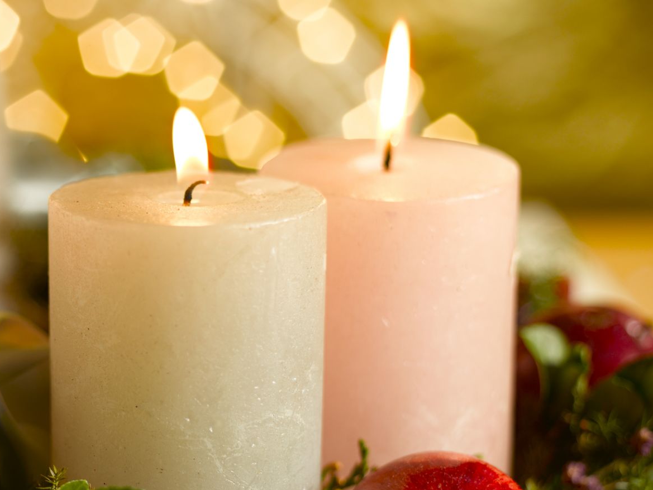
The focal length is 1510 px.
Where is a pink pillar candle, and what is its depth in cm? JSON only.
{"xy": [414, 296], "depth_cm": 42.4}
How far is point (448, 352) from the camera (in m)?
0.431
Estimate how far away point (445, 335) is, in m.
0.429
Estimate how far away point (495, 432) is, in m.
0.451
